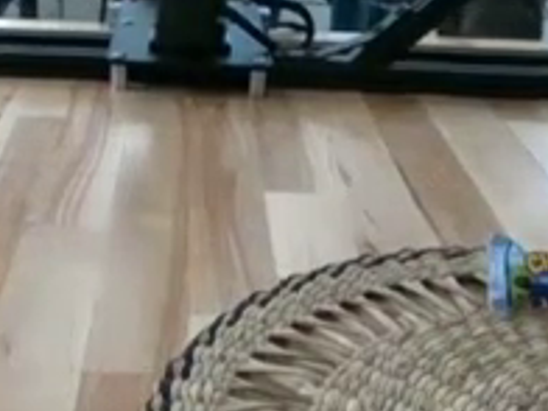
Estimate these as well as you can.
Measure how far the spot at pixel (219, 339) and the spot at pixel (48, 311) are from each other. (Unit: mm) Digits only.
84

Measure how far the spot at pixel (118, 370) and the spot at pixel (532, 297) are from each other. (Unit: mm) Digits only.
202

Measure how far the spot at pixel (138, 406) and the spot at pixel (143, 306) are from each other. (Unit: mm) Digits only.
76

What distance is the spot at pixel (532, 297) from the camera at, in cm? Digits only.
44.6

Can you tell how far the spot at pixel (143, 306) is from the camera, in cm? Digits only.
41.3

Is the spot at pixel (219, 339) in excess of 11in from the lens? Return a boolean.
true

